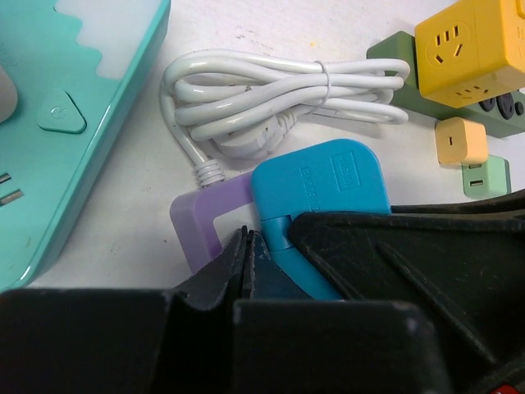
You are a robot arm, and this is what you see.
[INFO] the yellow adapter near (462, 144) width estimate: 5 centimetres.
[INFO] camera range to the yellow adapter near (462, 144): 29 centimetres.
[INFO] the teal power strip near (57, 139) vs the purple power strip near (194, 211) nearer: The teal power strip.
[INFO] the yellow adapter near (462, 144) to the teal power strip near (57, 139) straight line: 31 centimetres.
